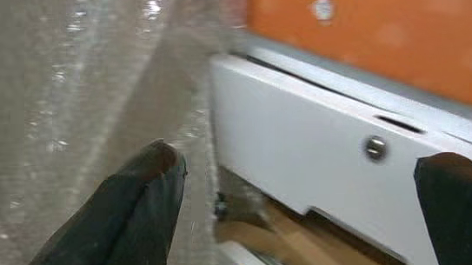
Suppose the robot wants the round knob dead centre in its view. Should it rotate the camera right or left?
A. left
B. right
B
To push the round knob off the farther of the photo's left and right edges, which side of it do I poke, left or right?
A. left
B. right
B
